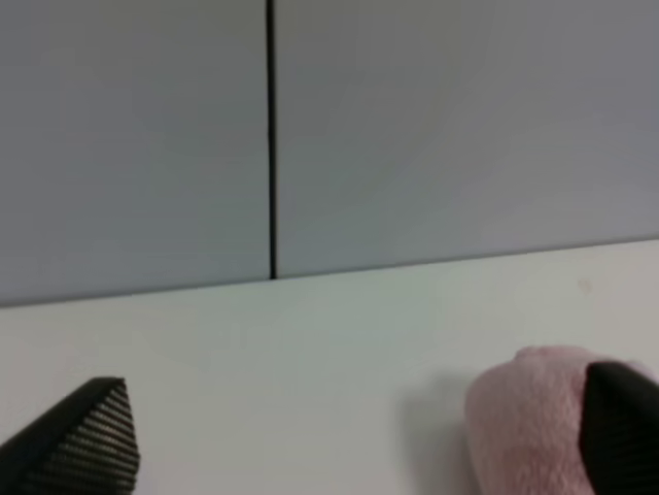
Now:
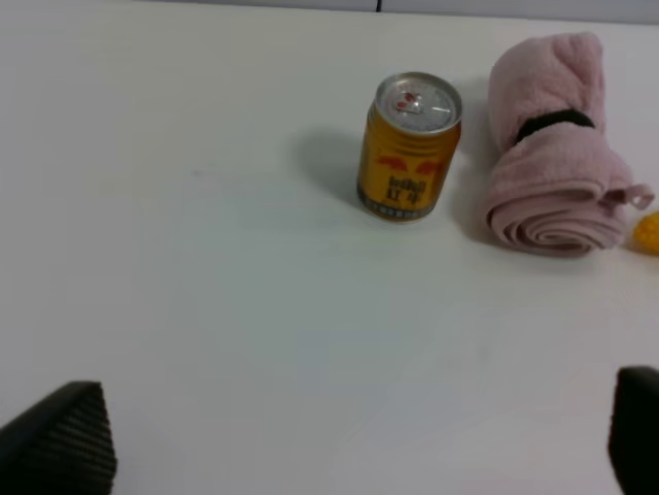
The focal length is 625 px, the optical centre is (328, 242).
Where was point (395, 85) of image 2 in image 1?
out of view
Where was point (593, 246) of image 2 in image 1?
out of view
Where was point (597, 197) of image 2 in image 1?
out of view
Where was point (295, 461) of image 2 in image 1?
out of view
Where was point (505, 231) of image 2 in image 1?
out of view
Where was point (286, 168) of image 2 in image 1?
out of view
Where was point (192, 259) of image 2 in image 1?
out of view
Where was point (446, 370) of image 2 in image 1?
out of view
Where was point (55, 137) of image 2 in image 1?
out of view
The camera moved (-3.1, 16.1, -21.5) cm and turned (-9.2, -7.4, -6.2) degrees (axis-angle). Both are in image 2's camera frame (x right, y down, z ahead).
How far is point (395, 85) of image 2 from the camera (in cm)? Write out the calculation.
In image 1: out of view, so can't triangulate
Depth by eye ≈ 41.9 cm
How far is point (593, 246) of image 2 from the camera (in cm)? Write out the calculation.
In image 1: out of view, so can't triangulate
Depth by eye ≈ 44.3 cm
